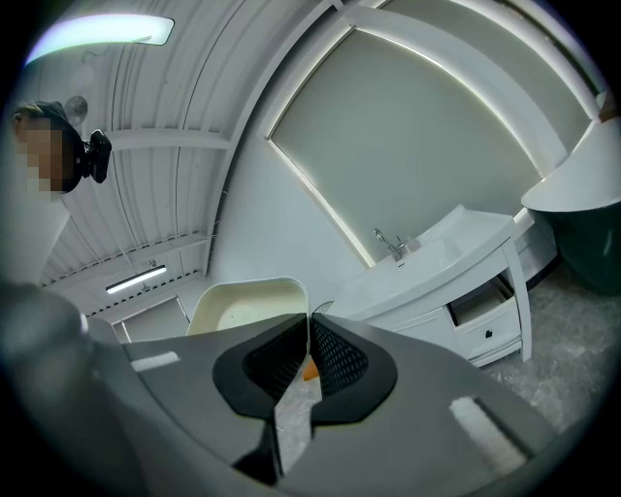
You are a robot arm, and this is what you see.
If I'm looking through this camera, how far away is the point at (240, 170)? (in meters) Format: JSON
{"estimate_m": 1.59}
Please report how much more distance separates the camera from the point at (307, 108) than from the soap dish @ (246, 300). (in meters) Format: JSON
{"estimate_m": 0.93}
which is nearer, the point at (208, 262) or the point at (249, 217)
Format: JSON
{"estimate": "point at (249, 217)"}
